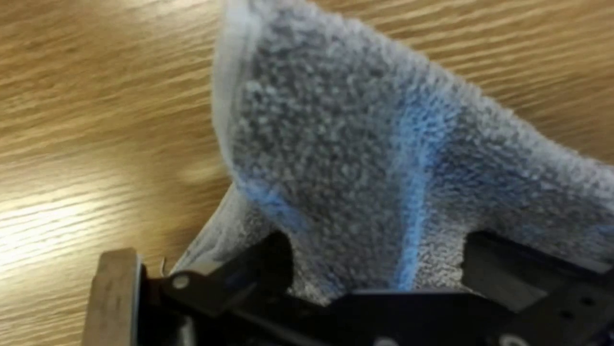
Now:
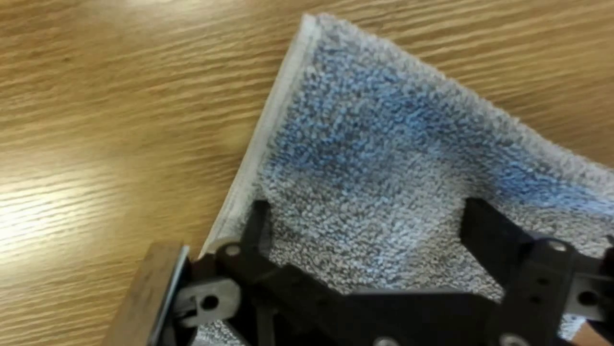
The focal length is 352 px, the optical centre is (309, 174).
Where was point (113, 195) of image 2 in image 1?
[129, 210]
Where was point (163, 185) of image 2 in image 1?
[186, 197]
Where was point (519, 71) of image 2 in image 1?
out of view
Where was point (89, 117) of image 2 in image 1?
[99, 118]
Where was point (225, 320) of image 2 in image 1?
on the gripper
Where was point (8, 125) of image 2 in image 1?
[6, 131]
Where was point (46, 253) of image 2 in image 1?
[54, 279]
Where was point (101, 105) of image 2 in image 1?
[113, 103]
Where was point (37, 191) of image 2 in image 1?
[42, 207]
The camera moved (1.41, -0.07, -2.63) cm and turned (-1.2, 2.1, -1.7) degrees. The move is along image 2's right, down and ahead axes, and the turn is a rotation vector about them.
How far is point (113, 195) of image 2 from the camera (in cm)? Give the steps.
Match in image 1: (129, 210)
Lens distortion: small
With the camera's turn undone = (129, 210) rotated by (1.2, -2.1, 1.7) degrees = (112, 198)
Disparity in y = 198 - 195 = 3 px, too small to triangulate
Depth ≈ 15.9 cm
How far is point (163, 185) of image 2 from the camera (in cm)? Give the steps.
Match in image 1: (186, 197)
Lens distortion: small
With the camera's turn undone = (186, 197) rotated by (1.2, -2.1, 1.7) degrees = (171, 186)
Disparity in x = 171 - 163 = 8 px, too small to triangulate
Depth ≈ 15.7 cm
